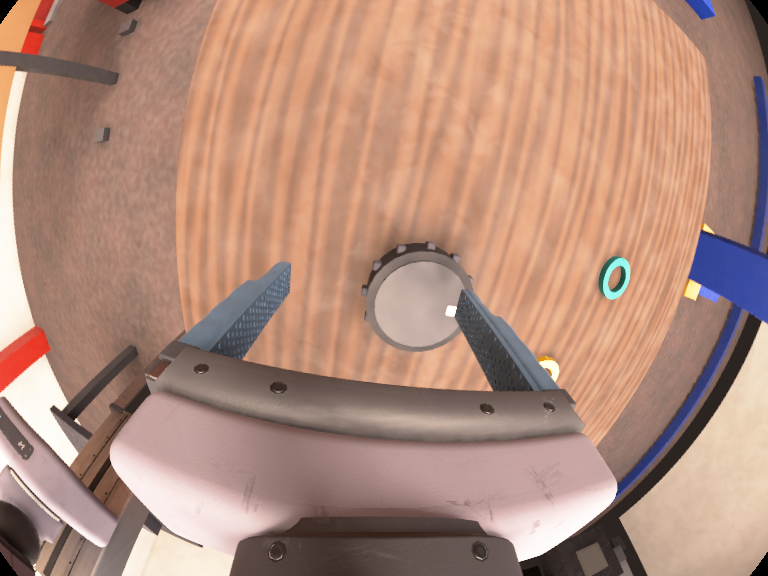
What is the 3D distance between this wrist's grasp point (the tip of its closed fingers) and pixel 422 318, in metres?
0.065

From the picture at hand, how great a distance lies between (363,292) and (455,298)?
3.29 inches

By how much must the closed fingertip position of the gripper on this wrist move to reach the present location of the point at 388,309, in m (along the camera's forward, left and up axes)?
(0.039, -0.010, -0.017)

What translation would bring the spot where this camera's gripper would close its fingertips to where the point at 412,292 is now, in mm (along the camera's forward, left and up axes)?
(34, -31, -2)

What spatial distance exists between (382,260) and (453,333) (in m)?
0.097

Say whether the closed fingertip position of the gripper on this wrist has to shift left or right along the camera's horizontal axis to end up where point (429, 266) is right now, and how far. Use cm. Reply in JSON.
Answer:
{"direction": "right", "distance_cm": 4.5}

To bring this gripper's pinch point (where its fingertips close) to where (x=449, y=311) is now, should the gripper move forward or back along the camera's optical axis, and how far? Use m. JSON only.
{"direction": "forward", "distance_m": 0.041}

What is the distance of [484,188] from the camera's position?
0.828 feet

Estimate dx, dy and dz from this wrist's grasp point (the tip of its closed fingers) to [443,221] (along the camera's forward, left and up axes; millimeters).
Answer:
(56, -64, 67)

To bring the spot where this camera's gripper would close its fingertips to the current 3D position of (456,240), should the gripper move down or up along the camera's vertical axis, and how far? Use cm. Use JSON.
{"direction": "up", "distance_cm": 4.9}

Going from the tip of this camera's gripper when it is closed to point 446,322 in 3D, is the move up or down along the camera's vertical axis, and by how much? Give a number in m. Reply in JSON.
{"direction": "down", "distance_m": 0.030}

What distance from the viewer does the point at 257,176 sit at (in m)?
0.241

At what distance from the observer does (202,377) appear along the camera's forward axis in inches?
2.47

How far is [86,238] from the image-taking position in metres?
0.957

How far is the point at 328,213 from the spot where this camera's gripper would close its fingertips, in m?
0.100

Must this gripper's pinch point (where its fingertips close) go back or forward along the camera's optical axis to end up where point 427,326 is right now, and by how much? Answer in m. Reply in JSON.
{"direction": "forward", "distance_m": 0.047}

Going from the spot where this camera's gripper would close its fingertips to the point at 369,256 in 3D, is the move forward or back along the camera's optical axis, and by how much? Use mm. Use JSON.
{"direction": "forward", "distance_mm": 66}

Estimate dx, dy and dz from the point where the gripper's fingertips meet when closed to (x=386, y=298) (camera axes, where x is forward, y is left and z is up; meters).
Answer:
(0.035, -0.009, -0.007)

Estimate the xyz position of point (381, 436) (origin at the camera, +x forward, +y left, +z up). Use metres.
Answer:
(0.060, 0.001, -0.035)

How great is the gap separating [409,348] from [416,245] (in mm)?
98
